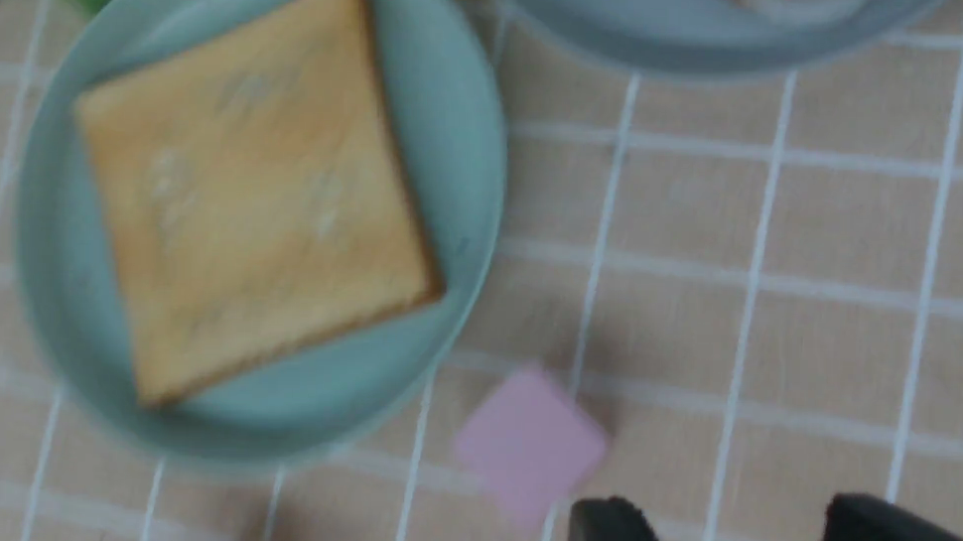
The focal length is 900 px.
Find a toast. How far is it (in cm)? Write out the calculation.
Location: (270, 241)
Edges: (211, 41), (293, 352)
Size in the image = √((293 - 211)² + (352 - 41)²) = 322 px
Physical size ≈ 12.0 cm
Distance = focal length · physical size / size in the image = 900 · 12.0 / 322 = 33.5 cm
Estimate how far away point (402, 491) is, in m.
0.31
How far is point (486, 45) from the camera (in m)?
0.32
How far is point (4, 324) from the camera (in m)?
0.37
